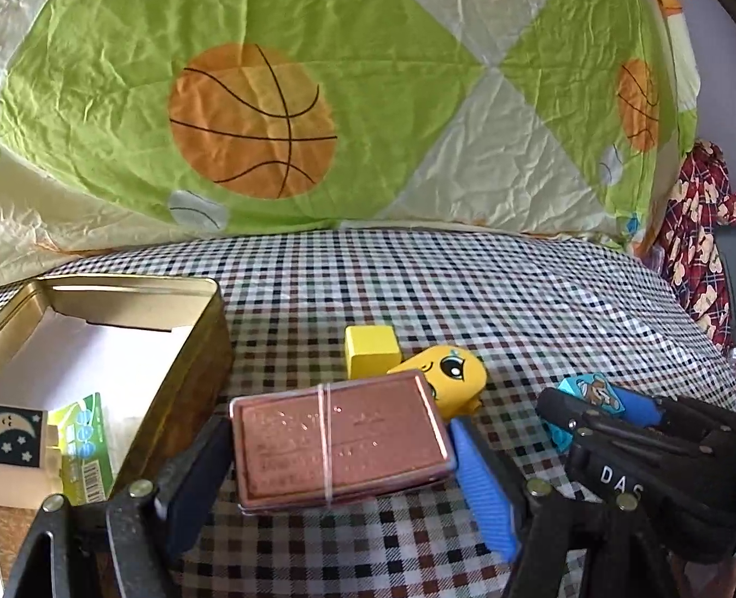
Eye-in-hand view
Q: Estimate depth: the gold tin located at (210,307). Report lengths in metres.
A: 0.159
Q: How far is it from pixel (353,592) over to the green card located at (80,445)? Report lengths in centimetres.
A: 13.5
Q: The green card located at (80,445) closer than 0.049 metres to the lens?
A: No
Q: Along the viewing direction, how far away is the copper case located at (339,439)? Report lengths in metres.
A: 0.100
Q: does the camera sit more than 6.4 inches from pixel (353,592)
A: No
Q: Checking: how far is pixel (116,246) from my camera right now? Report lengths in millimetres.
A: 301
